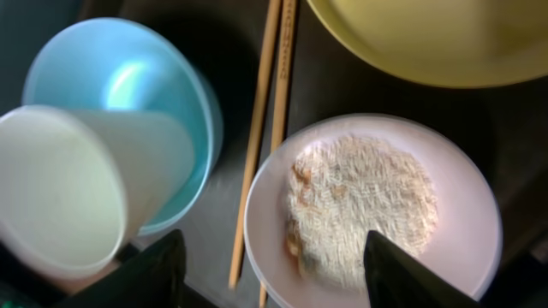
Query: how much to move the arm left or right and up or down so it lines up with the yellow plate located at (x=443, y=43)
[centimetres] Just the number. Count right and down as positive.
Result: 9.5, -6.3
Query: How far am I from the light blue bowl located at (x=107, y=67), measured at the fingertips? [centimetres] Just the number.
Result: 15.9
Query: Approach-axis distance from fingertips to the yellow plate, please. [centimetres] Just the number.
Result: 9.3
